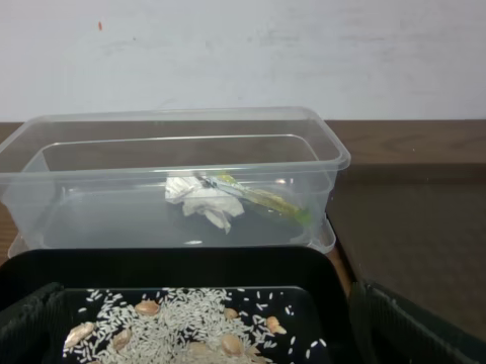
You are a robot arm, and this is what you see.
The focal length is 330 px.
What lateral offset do the fingertips have to make up to be aligned with the dark brown tray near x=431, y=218? A rough figure will do.
Right 0.25 meters.
Distance the end effector must still advance to draw level with the dark brown tray? A rough figure will do.
~0.23 meters.
